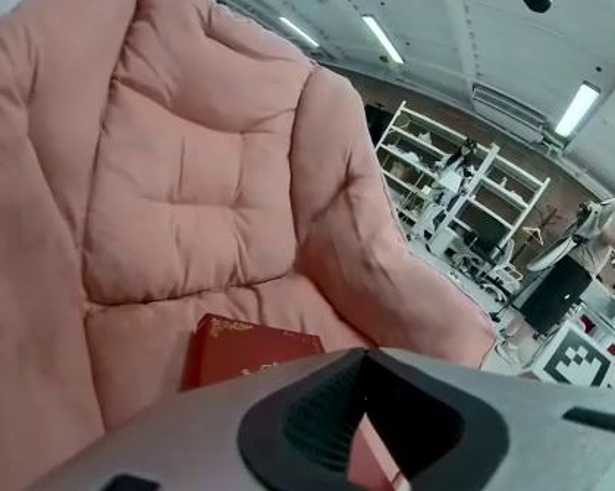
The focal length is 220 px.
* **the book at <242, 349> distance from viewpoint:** 10.1 inches
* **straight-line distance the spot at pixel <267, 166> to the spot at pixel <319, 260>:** 8.1 inches
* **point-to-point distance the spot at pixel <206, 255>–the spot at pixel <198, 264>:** 0.7 inches
